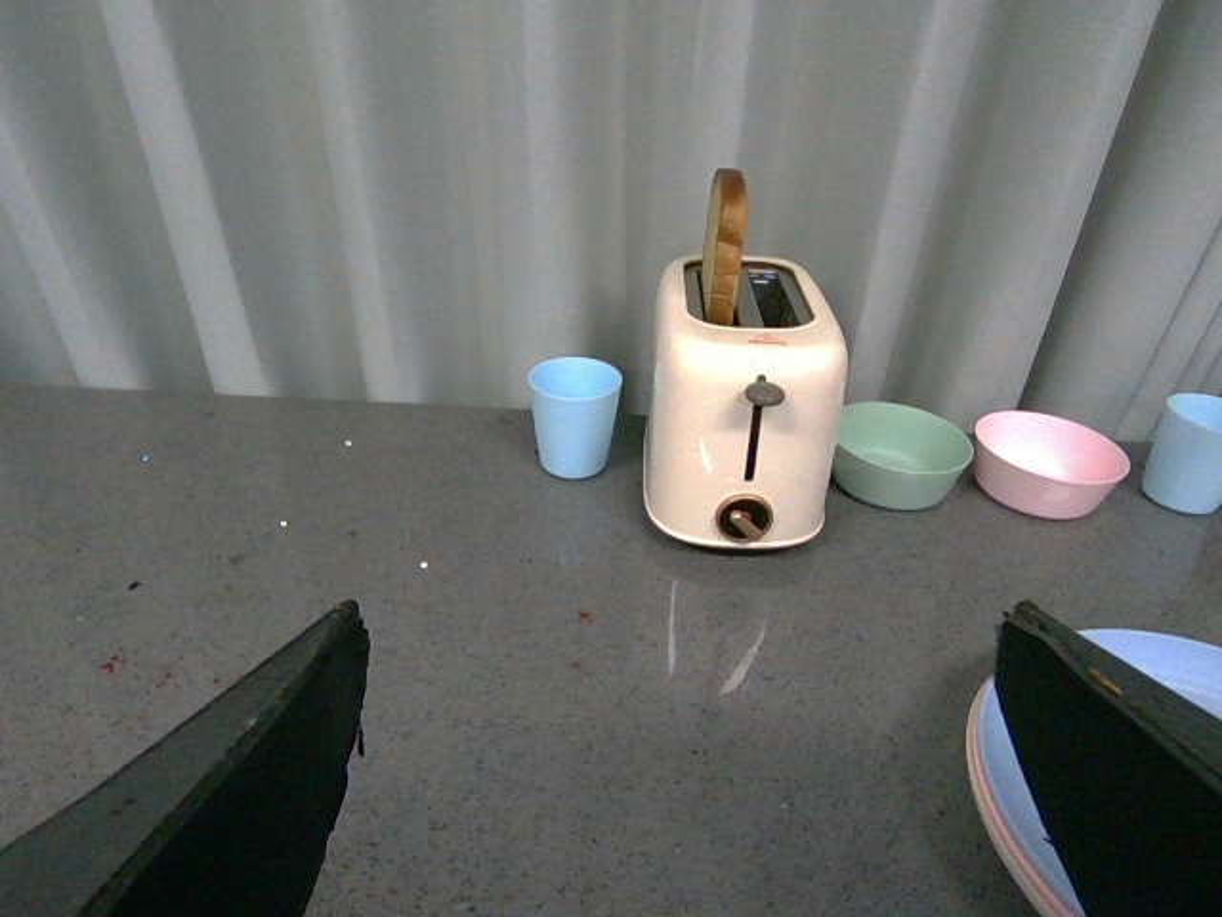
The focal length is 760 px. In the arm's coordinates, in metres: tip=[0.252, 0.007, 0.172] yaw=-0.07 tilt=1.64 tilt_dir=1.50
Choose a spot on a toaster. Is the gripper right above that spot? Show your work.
Toaster: pixel (749, 392)
Where the gripper would land: below the picture
Offset right in the picture ≈ 0.083 m
Offset up in the picture ≈ 0.364 m
Picture right, in the arm's axes = (cos(yaw), sin(yaw)) = (cos(-0.07), sin(-0.07)) = (0.998, -0.070)
Picture up, in the arm's axes = (-sin(yaw), cos(yaw)) = (0.070, 0.998)
Move = offset right * picture right + offset up * picture up = 0.083 * (0.998, -0.070) + 0.364 * (0.070, 0.998) = (0.108, 0.357) m
Target = tip + move = (0.252, 0.007) + (0.108, 0.357) = (0.360, 0.364) m
Distance to move = sqrt(0.108^2 + 0.357^2) = 0.373 m
Lined up (within 0.02 m)? 0.373 >= 0.02, so no
